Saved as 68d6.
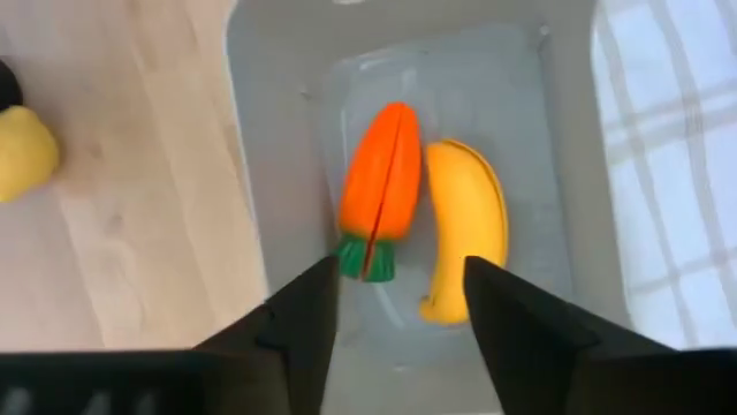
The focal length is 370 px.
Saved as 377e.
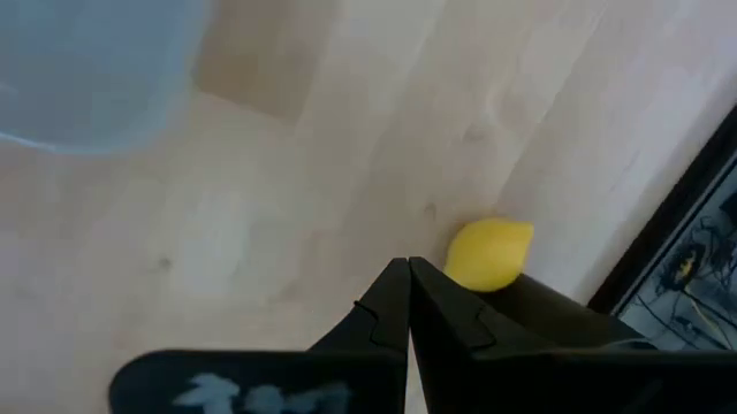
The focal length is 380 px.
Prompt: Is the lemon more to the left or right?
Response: Right.

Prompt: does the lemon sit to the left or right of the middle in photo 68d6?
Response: Left.

